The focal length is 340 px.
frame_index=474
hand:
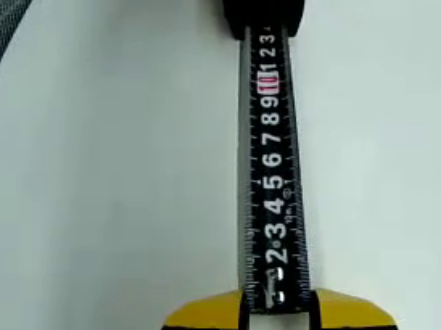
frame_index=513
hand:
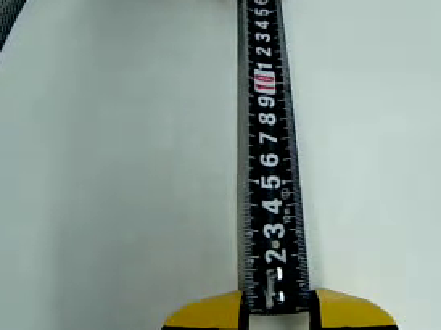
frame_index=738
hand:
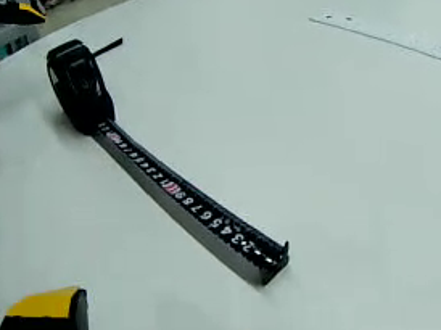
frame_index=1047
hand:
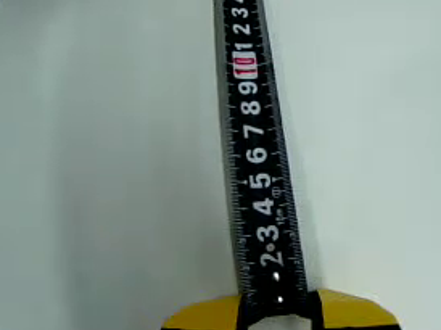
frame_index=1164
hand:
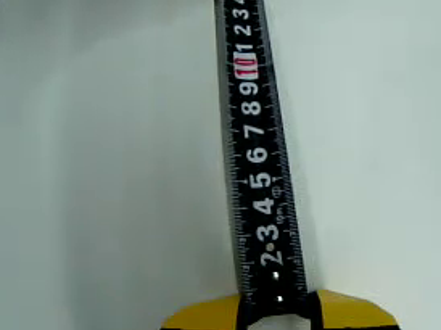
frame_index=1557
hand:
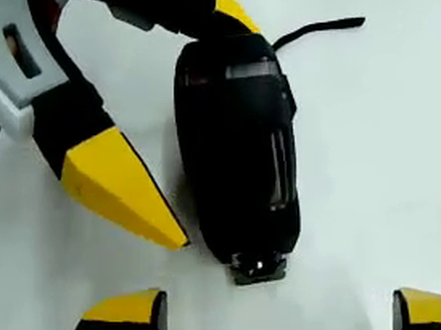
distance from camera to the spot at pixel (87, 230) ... 7.4 inches
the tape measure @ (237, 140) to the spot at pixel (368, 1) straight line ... 11.2 inches
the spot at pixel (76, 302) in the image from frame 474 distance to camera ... 5.5 inches
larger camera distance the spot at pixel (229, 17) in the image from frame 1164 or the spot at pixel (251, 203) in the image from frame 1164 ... the spot at pixel (229, 17) in the image from frame 1164
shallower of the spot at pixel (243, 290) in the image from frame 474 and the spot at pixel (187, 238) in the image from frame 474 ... the spot at pixel (243, 290) in the image from frame 474
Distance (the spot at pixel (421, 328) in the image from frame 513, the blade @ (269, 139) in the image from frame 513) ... 4.1 inches
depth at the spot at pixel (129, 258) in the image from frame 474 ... 5.7 inches
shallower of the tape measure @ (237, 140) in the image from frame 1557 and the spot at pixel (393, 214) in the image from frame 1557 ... the tape measure @ (237, 140) in the image from frame 1557
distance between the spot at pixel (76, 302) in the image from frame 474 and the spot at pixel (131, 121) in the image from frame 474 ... 3.7 inches
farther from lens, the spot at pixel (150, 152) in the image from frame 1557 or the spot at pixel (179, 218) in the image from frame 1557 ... the spot at pixel (150, 152) in the image from frame 1557
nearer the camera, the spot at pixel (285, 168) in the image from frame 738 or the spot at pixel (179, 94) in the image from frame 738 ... the spot at pixel (285, 168) in the image from frame 738
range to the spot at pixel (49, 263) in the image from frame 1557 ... 7.0 inches
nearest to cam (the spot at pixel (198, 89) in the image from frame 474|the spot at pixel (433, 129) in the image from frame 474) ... the spot at pixel (433, 129) in the image from frame 474
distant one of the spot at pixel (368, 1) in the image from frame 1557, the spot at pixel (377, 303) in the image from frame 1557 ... the spot at pixel (368, 1) in the image from frame 1557
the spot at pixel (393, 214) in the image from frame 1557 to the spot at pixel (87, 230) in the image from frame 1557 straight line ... 6.7 inches
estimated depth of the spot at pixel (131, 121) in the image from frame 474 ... 6.8 inches
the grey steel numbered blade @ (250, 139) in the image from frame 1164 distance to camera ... 5.0 inches
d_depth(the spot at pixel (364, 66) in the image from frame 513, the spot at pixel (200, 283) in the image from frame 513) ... 0.9 inches
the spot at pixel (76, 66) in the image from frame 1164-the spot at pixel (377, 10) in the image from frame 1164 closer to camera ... the spot at pixel (377, 10) in the image from frame 1164
